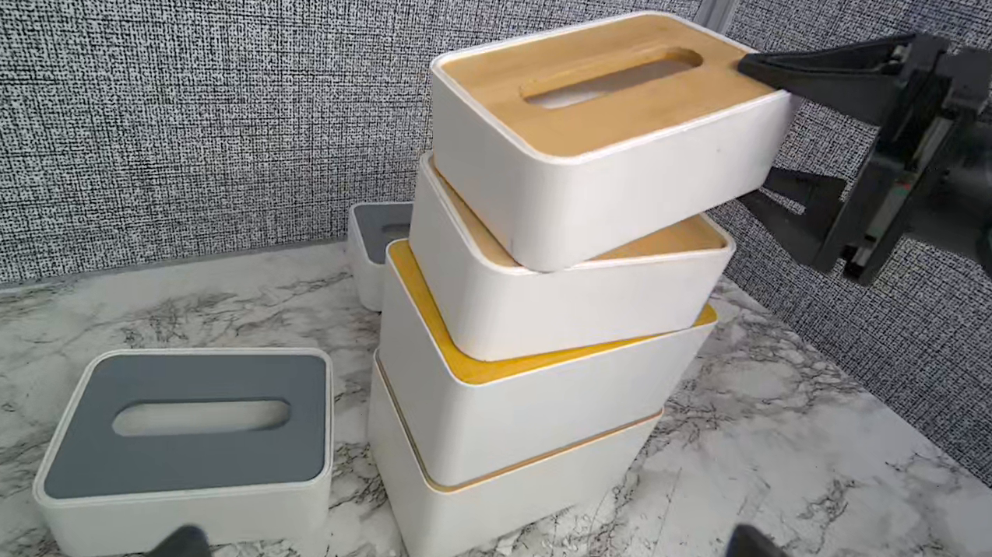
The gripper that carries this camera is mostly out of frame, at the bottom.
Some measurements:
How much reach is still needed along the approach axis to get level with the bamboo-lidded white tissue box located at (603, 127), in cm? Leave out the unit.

17

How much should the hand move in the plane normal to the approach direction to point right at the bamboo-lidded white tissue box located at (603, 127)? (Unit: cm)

right by 7 / up by 3

